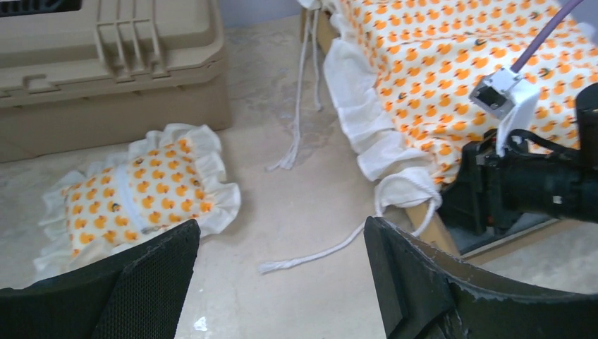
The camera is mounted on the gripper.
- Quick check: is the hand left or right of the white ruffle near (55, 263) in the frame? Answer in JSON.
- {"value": "right"}
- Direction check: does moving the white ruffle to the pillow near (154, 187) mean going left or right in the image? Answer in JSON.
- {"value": "right"}
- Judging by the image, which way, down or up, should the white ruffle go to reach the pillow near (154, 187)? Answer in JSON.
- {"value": "up"}
